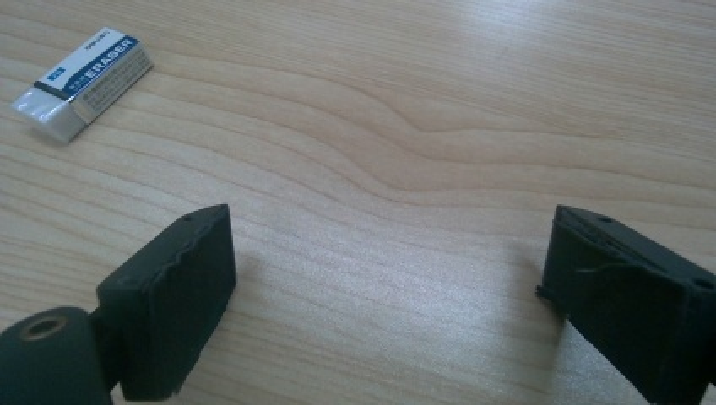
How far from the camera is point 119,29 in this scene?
0.150 metres

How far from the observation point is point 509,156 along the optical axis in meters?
0.120

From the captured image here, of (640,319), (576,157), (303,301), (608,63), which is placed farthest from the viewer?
(608,63)

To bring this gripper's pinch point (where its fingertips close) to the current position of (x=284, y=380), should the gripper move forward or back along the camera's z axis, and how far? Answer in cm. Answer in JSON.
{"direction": "back", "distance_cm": 2.3}

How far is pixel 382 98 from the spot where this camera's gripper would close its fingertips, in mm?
48

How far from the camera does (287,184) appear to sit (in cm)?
11.5

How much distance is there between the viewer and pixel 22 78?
5.39 inches

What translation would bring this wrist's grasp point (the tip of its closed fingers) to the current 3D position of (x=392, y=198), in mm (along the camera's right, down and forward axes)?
(2, -8, 0)

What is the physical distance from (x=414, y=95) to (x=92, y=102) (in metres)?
0.111

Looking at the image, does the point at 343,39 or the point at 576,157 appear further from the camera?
the point at 343,39

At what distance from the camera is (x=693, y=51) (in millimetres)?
143

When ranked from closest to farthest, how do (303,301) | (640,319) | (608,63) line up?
1. (640,319)
2. (303,301)
3. (608,63)

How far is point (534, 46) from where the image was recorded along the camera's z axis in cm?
14.5

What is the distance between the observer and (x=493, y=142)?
122 millimetres

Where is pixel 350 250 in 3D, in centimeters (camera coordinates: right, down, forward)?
(-0.2, 1.4, 10.5)

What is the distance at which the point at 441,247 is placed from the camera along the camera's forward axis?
0.344 feet

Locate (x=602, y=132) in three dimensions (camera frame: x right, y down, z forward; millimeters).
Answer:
(83, -24, 124)

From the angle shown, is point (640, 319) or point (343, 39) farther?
point (343, 39)

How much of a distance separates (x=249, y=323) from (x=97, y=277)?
46 millimetres

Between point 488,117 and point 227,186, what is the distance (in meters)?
0.091

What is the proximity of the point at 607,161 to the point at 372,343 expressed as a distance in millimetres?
95

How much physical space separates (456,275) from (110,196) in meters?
0.107

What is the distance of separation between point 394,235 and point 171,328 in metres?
0.063

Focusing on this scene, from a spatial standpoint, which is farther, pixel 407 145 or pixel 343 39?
pixel 343 39

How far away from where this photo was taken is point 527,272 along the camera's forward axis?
0.101 meters

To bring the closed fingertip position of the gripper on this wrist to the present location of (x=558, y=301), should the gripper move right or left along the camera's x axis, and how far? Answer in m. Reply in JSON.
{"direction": "right", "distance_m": 0.040}

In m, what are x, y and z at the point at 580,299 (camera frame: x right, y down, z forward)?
(0.046, 0.020, 0.076)
